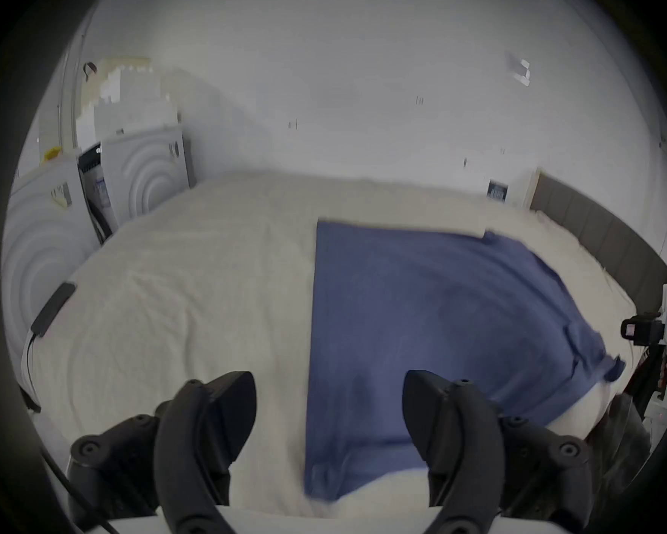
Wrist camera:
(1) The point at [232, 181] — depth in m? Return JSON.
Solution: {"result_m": 0.862}
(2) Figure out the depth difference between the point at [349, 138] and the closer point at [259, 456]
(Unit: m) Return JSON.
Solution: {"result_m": 0.855}
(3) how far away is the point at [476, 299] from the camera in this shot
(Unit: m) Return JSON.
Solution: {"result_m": 0.318}
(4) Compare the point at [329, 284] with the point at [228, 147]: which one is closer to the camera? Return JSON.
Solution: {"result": "point at [329, 284]"}
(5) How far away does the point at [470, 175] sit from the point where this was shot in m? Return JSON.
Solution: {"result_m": 1.061}
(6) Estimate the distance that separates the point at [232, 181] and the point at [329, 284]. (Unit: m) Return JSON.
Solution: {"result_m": 0.815}
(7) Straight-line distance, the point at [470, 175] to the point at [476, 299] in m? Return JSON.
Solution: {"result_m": 1.126}
